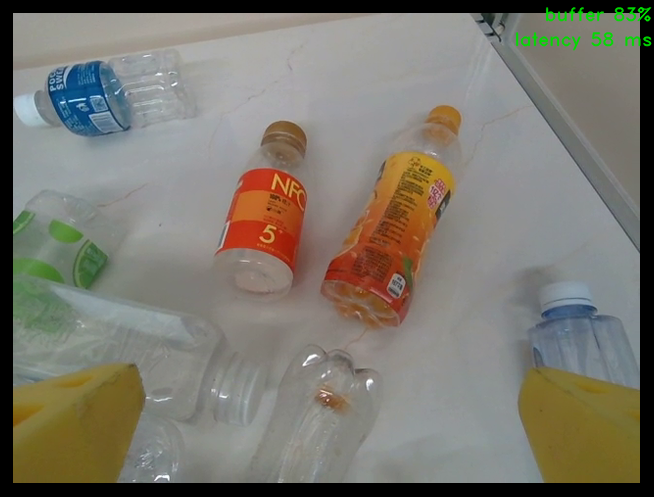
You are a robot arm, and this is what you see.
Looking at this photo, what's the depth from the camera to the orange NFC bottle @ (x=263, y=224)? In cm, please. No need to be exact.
I'd estimate 27 cm.
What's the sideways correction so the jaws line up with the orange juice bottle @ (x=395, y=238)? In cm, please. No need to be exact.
My estimate is 5 cm right.
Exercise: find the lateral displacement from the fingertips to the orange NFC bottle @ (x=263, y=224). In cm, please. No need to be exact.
My estimate is 5 cm left.
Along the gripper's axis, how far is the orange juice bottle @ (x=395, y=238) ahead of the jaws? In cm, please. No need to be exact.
17 cm.
